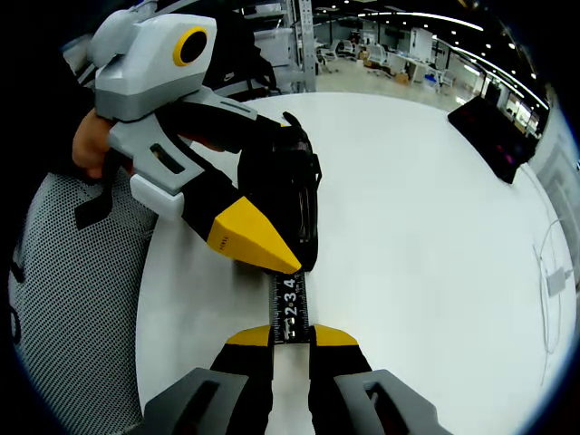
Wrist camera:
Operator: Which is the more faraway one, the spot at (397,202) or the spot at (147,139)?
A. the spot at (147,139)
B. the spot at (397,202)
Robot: B.
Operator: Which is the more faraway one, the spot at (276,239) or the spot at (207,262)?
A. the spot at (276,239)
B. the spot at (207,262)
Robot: B.
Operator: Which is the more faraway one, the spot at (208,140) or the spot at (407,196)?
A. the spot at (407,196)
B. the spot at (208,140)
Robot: A.
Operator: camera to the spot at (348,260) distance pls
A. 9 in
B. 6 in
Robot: B.
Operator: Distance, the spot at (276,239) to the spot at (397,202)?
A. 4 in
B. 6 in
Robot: B.
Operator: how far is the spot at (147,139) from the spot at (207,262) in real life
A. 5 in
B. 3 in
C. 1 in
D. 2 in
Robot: A.
